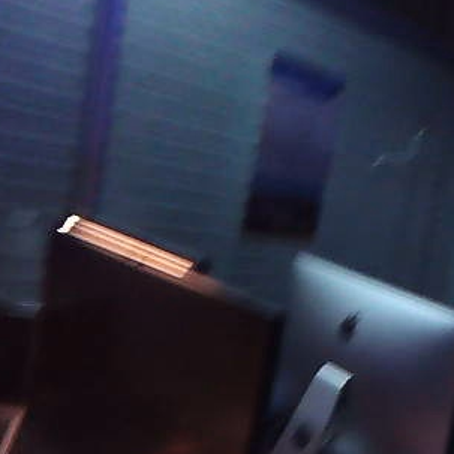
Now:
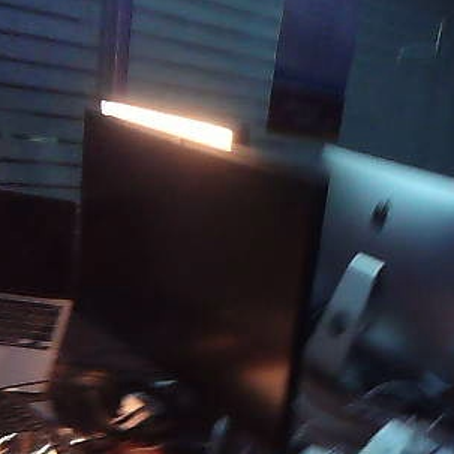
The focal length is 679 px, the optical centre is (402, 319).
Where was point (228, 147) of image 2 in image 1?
[184, 275]
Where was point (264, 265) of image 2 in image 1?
[216, 399]
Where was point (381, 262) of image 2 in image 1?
[348, 375]
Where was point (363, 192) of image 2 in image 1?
[332, 302]
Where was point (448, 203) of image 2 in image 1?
[416, 317]
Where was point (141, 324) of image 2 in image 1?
[89, 443]
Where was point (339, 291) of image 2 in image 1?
[304, 402]
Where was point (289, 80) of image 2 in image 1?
[267, 183]
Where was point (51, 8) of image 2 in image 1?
[30, 112]
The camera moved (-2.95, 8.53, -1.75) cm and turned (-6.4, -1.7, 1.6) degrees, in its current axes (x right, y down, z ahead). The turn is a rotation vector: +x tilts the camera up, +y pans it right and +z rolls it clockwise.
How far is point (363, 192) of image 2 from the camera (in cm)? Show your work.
In image 1: (332, 302)
Lens distortion: small
Corrected for the turn = (332, 302) rotated by (6.4, 1.7, -1.6) degrees = (350, 227)
Disparity in y = 227 − 192 = 35 px
Pixels from centre = 227 − 319 = -92 px
Depth = (focal length × move down − pixels from centre × move ahead) / disparity = (679 × 8.53 − (-92) × (-1.75)) / 35 = (5791.87 − 161) / 35 = 5630.87 / 35 = 160.9 cm
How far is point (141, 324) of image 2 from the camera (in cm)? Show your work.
In image 1: (89, 443)
Lens distortion: small
Corrected for the turn = (89, 443) rotated by (6.4, 1.7, -1.6) degrees = (120, 373)
Disparity in y = 373 − 324 = 49 px
Pixels from centre = 373 − 319 = 54 px
Depth = (focal length × move down − pixels from centre × move ahead) / disparity = (679 × 8.53 − 54 × (-1.75)) / 49 = (5791.87 − (-94.5)) / 49 = 5886.37 / 49 = 120.1 cm
